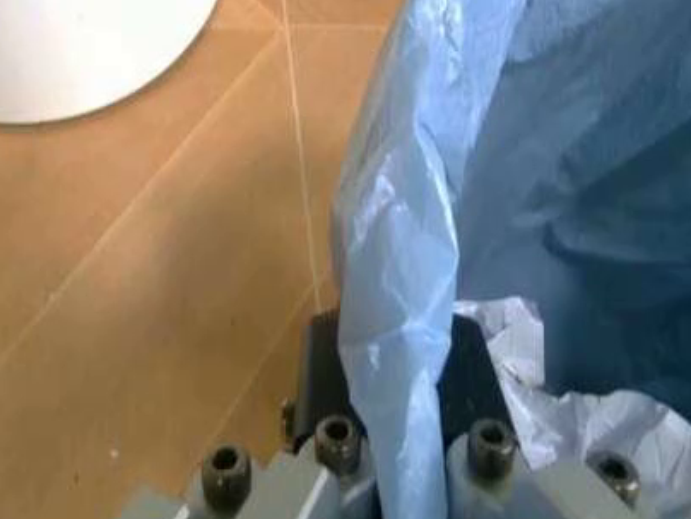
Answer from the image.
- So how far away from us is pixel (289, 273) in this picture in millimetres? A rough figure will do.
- Maybe 455 millimetres.
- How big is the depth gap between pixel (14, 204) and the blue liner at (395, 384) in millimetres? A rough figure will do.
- Pixel (14, 204) is farther by 344 millimetres.
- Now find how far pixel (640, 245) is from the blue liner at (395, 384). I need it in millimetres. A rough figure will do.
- Somewhere around 176 millimetres.
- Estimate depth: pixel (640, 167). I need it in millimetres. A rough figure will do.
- Around 205 millimetres.
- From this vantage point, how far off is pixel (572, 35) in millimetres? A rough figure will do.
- The depth is 170 millimetres.
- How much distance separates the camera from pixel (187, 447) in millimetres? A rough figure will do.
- About 396 millimetres from the camera.
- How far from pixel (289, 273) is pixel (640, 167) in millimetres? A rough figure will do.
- The distance is about 295 millimetres.
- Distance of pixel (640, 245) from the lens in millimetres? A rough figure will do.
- 224 millimetres or so.
